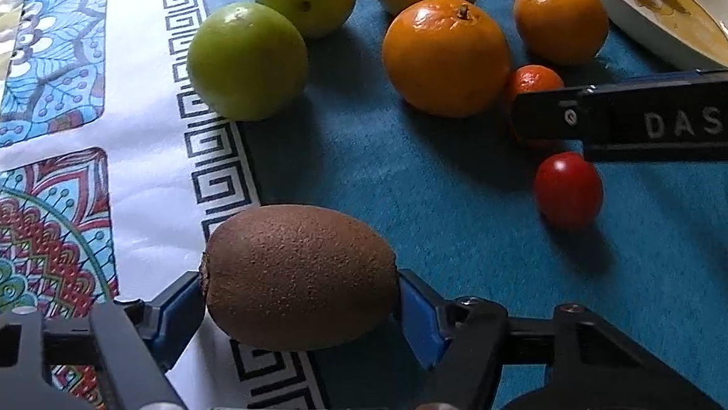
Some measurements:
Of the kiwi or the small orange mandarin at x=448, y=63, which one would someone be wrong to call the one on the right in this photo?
The kiwi
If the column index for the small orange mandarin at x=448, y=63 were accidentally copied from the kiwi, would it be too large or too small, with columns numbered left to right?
Too small
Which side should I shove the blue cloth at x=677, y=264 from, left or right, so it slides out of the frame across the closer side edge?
Left
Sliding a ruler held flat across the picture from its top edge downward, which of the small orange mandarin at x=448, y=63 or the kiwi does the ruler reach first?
The small orange mandarin
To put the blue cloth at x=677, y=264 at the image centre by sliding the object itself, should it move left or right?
Left
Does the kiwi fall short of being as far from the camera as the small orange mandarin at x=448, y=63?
Yes
